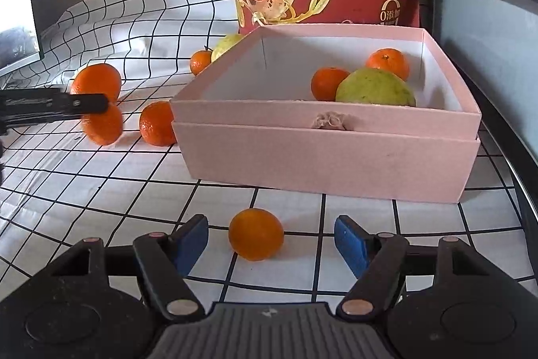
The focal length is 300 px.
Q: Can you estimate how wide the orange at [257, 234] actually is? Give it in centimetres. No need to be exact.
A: 3 cm
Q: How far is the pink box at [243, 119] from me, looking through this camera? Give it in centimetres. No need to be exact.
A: 18 cm
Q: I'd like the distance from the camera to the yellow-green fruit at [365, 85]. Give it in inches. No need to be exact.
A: 8 in
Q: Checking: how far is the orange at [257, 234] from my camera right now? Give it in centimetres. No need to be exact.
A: 15 cm
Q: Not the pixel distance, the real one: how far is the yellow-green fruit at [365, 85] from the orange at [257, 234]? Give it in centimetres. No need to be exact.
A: 13 cm
